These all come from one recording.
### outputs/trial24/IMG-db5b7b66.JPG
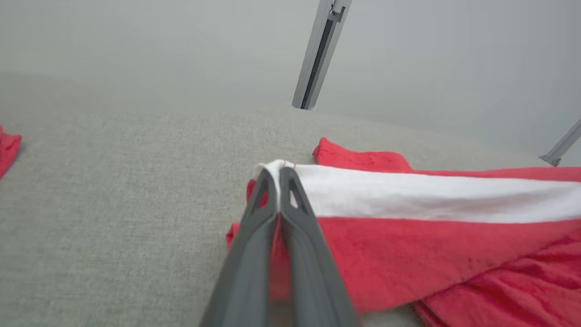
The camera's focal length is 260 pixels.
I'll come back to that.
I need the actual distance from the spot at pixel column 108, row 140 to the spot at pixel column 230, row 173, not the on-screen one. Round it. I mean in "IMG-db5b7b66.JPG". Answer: 12 centimetres
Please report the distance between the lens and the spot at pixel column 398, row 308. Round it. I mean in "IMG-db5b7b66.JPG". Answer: 17 centimetres
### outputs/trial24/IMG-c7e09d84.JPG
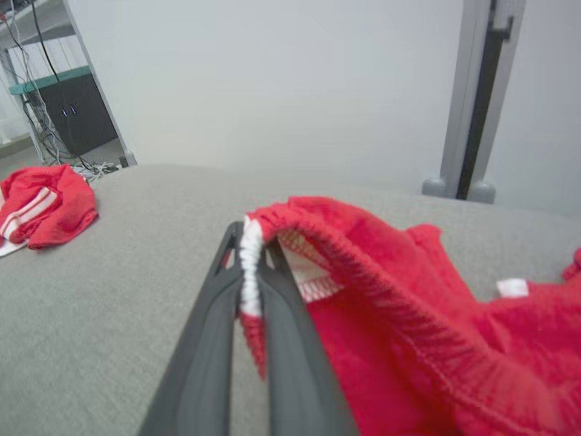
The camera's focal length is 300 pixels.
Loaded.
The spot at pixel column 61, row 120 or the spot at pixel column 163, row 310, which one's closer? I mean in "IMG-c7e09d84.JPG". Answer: the spot at pixel column 163, row 310
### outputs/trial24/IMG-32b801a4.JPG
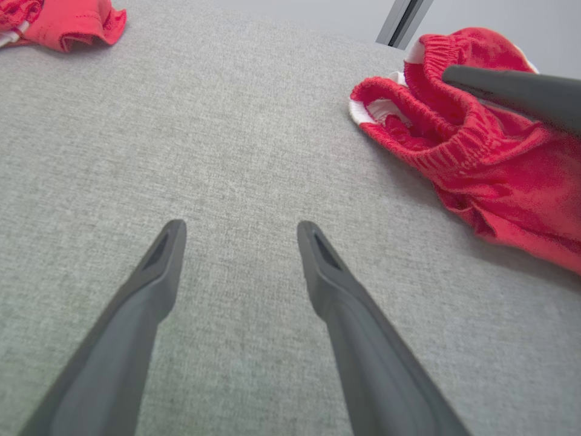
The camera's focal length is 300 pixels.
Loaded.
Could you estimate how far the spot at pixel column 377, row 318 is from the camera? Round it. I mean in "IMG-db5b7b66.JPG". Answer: 16 centimetres
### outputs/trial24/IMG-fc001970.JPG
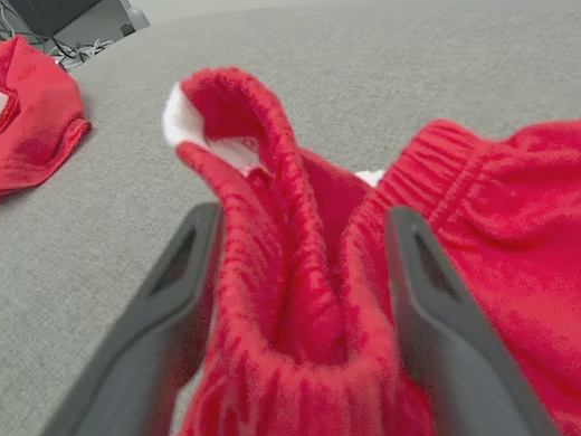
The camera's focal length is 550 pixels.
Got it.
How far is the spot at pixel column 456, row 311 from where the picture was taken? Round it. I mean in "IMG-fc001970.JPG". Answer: 8 centimetres
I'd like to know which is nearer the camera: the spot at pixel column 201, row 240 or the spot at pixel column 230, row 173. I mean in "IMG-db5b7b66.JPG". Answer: the spot at pixel column 201, row 240
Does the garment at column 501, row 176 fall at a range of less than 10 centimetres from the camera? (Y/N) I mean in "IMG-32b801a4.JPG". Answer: N
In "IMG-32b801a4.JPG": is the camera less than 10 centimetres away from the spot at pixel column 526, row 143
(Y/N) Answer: N
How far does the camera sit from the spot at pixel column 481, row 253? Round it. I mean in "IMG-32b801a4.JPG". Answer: 16 centimetres
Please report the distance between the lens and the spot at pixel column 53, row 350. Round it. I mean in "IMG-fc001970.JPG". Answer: 22 centimetres
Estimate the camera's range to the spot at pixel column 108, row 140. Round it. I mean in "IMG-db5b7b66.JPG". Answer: 23 centimetres
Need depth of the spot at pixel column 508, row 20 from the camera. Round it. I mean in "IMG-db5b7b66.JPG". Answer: 65 centimetres
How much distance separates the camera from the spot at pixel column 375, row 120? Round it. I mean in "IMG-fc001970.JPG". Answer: 26 centimetres
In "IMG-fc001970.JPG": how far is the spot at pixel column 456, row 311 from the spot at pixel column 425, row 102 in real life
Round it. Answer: 19 centimetres
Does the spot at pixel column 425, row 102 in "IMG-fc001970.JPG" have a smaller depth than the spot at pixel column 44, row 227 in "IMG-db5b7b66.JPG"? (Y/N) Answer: N
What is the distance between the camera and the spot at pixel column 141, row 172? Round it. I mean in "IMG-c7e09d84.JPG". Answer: 50 centimetres
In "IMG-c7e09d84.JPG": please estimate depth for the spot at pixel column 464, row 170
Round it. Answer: 58 centimetres
